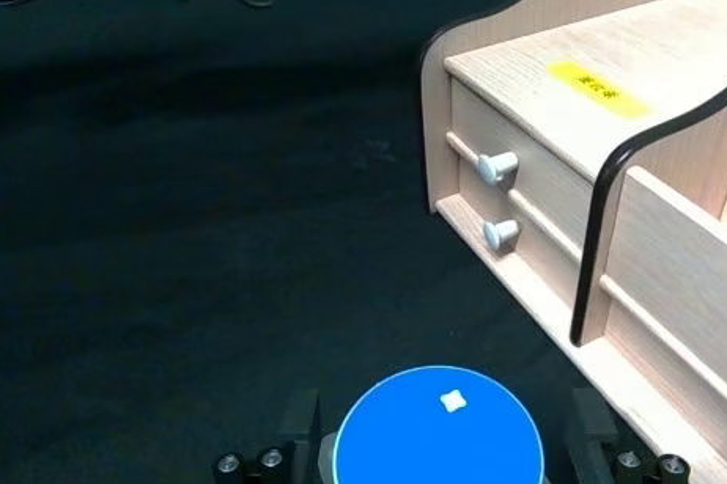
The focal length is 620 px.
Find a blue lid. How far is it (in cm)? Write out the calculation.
Pixel: (439, 448)
Endpoints: (334, 456), (542, 446)
Apparent size = √((542 − 334)² + (456 − 446)²) = 208 px
Real size ≈ 5.3 cm
Distance = focal length × real size / apparent size = 620 × 5.3 / 208 = 15.8 cm
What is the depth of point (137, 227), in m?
0.323
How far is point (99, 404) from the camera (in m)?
0.240
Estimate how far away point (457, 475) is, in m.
0.153
